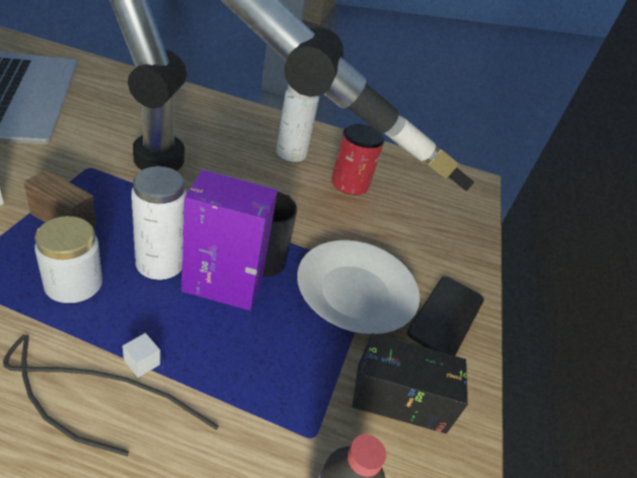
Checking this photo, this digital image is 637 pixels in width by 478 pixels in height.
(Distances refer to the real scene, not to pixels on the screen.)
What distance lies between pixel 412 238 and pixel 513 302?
0.721ft

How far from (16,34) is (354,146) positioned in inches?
33.65

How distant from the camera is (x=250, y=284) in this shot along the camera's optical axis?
2.295ft

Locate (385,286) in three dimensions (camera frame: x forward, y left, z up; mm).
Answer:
(814, -102, -73)

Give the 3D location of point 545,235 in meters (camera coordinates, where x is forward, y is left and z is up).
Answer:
(0.906, -0.380, 0.005)

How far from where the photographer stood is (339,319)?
739mm

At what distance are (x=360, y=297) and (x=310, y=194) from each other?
9.72 inches

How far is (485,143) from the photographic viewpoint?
2714 millimetres

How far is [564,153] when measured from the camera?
3.104 ft

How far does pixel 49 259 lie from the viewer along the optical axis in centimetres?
63.2

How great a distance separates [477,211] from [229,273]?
1.756 feet

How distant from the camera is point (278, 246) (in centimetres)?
75.0

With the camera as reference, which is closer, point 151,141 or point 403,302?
point 403,302

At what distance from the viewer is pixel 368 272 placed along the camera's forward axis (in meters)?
0.830

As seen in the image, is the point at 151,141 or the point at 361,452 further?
the point at 151,141

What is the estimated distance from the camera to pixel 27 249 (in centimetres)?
73.7
